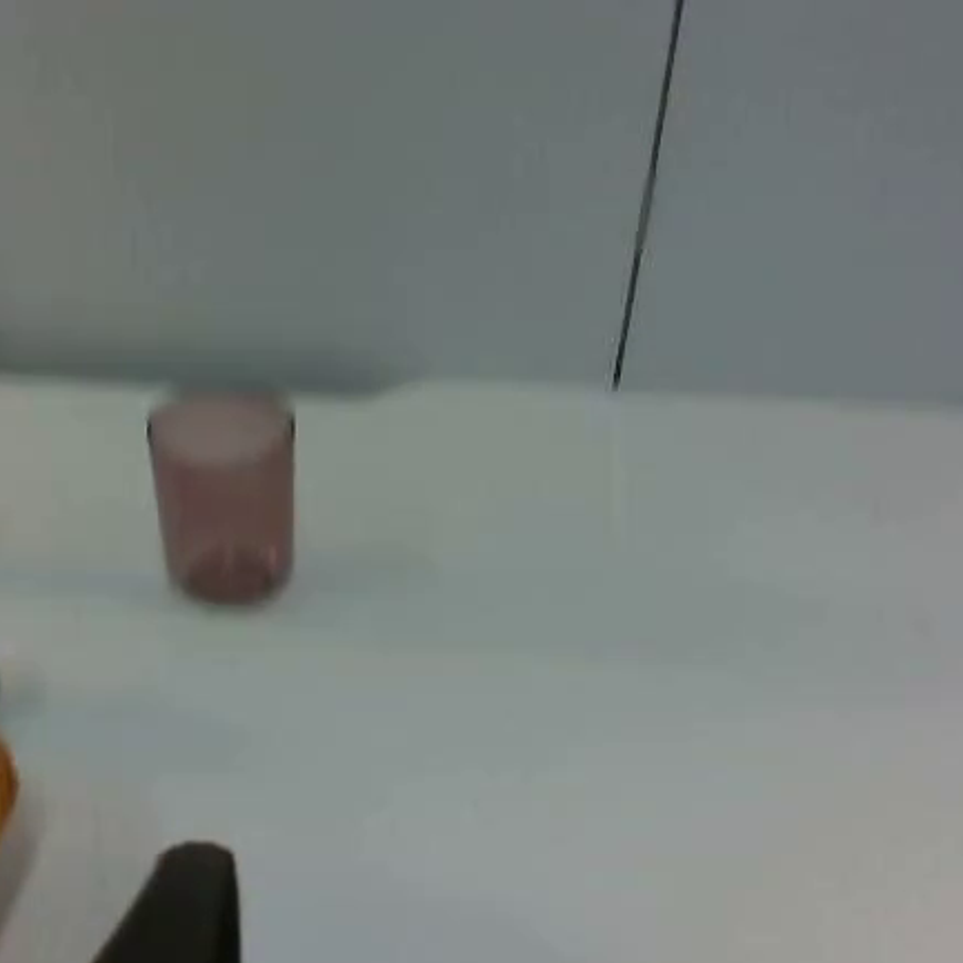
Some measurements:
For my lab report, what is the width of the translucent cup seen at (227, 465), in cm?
~6.4 cm
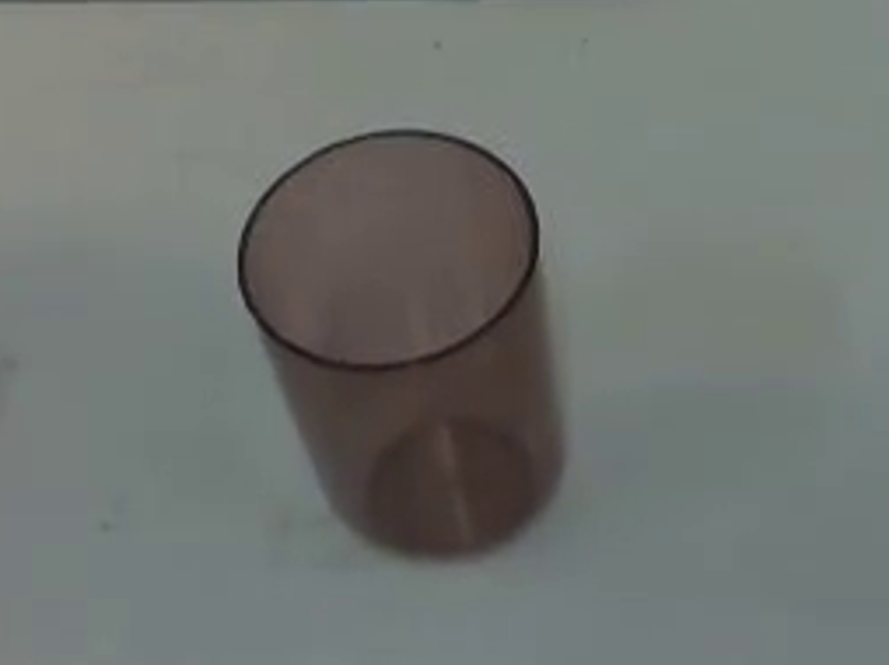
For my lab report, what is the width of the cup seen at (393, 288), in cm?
~6.3 cm
